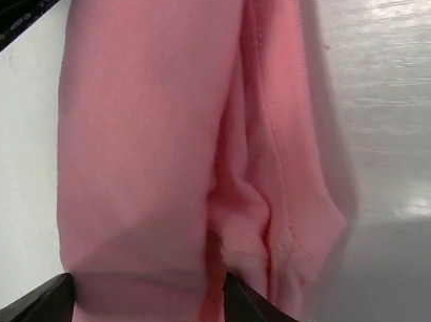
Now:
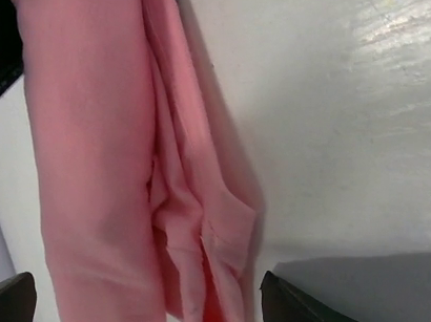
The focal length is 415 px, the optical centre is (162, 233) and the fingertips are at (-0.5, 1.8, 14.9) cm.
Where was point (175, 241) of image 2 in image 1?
[238, 244]
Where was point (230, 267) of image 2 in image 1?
[302, 277]
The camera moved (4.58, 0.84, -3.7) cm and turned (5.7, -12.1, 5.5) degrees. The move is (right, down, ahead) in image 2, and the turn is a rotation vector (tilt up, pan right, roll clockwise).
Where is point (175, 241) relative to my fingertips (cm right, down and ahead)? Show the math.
In image 1: (238, 244)
Lens distortion: small
Without the rotation = (238, 244) rotated by (-5.7, 12.1, -5.5) degrees = (337, 275)
Parallax in x = 337 − 175 = 162 px
Pixels from centre = 337 − 162 = 175 px
Depth = (focal length × move right − pixels from centre × move ahead) ÷ parallax = (415 × 4.58 − 175 × (-3.7)) ÷ 162 = (1900.7 − (-647.5)) ÷ 162 = 2548.2 ÷ 162 = 15.7 cm
Right of the camera = (x − centre x) × depth ÷ focal length = (175 − 162) × 15.7 ÷ 415 = 0.5 cm
Down from the camera = (y − centre y) × depth ÷ focal length = (241 − 233) × 15.7 ÷ 415 = 0.3 cm
Offset = (right, down, depth) − fingertips = (0.5, 0.3, 15.7) − (-0.5, 1.8, 14.9) = (1.0, -1.5, 0.8) cm
Between the fingers? no
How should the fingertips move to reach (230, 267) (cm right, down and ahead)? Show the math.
In image 1: (302, 277)
Lens distortion: small
Without the rotation = (302, 277) rotated by (-5.7, 12.1, -5.5) degrees = (418, 306)
Parallax in x = 418 − 230 = 188 px
Pixels from centre = 418 − 162 = 256 px
Depth = (focal length × move right − pixels from centre × move ahead) ÷ parallax = (415 × 4.58 − 256 × (-3.7)) ÷ 188 = (1900.7 − (-947.2)) ÷ 188 = 2847.9 ÷ 188 = 15.1 cm
Right of the camera = (x − centre x) × depth ÷ focal length = (230 − 162) × 15.1 ÷ 415 = 2.5 cm
Down from the camera = (y − centre y) × depth ÷ focal length = (267 − 233) × 15.1 ÷ 415 = 1.2 cm
Offset = (right, down, depth) − fingertips = (2.5, 1.2, 15.1) − (-0.5, 1.8, 14.9) = (3.0, -0.6, 0.2) cm
Between the fingers? maybe
